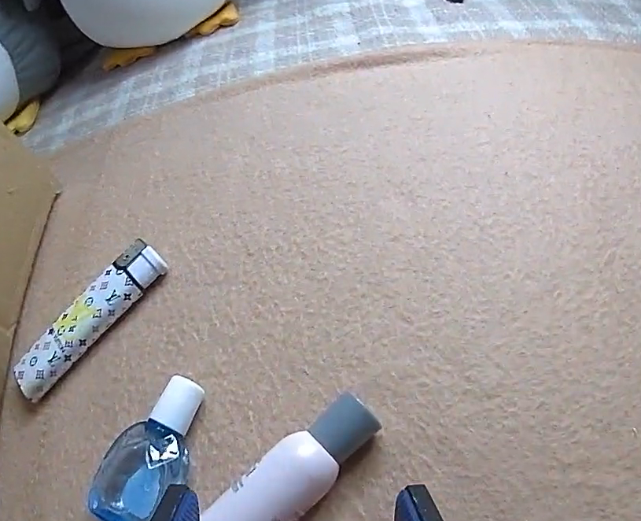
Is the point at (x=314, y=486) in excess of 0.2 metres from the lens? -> no
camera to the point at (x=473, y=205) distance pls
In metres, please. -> about 0.179 metres
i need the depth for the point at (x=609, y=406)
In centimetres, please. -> about 12.8 centimetres
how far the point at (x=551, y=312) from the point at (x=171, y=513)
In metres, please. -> about 0.130 metres
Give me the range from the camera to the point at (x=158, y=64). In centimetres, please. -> about 30.5 centimetres
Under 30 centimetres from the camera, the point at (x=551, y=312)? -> yes
